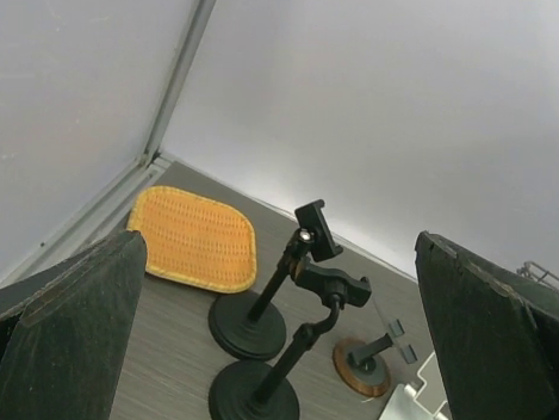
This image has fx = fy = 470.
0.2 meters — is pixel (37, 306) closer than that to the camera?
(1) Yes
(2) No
(1)
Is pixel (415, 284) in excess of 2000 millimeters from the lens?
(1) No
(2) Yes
(1)
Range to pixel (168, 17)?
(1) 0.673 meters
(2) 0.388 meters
(1)
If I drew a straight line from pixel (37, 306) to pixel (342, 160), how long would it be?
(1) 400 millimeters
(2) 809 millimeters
(2)
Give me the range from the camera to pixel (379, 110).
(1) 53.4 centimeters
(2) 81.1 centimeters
(2)
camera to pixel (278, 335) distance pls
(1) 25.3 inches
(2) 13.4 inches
(1)
